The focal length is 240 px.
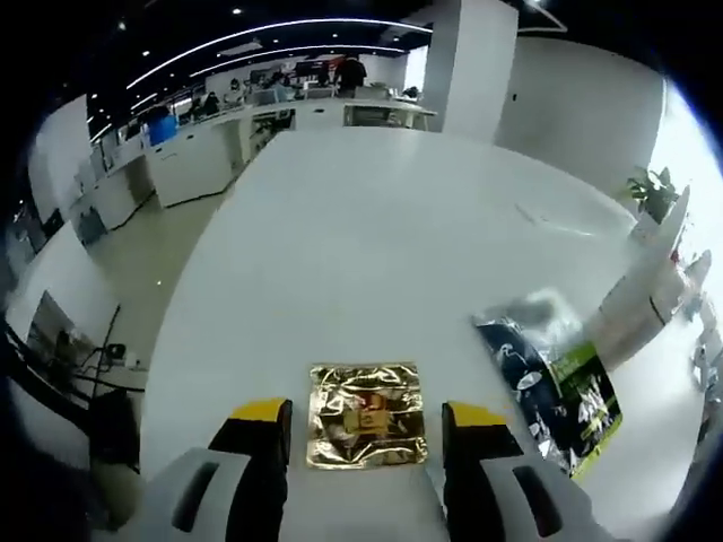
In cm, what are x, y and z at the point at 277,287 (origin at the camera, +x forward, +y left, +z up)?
(20.4, 8.3, 0.6)

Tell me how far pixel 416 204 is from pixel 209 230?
28.8 cm

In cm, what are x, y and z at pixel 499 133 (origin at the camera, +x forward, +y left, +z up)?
(237.0, -180.0, 221.0)

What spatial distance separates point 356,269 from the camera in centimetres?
22.4

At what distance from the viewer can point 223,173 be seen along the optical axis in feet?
6.345

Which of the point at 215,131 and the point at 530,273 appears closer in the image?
the point at 530,273

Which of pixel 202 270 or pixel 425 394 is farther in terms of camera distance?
pixel 202 270

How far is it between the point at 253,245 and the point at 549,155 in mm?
3067

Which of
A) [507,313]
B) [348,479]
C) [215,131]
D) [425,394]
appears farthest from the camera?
[215,131]

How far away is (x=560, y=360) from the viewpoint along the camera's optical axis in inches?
6.23

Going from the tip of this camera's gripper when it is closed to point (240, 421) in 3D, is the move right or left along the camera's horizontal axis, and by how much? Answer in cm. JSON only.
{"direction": "left", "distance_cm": 5.1}

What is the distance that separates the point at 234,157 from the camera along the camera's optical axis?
82.95 inches

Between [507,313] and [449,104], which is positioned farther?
[449,104]

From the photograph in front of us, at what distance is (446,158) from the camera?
1.638 feet

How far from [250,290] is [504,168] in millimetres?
694

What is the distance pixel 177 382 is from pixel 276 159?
47.7 cm

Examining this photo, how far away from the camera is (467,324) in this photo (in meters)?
0.190

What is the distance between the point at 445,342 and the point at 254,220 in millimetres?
264

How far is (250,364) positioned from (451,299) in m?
0.176

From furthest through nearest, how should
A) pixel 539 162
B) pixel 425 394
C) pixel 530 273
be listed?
pixel 539 162, pixel 530 273, pixel 425 394

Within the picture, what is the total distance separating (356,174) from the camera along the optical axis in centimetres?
37.7

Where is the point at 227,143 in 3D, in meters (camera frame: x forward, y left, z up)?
(1.848, 1.517, 1.611)

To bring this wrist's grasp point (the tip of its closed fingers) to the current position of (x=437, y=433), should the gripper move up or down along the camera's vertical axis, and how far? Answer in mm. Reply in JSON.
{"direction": "down", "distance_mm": 40}

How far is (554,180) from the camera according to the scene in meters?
0.617

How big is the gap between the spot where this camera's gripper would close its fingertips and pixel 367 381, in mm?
29

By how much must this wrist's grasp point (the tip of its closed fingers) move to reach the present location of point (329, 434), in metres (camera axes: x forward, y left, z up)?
(0.003, 0.022, -0.035)

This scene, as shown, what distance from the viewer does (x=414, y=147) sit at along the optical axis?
539 millimetres
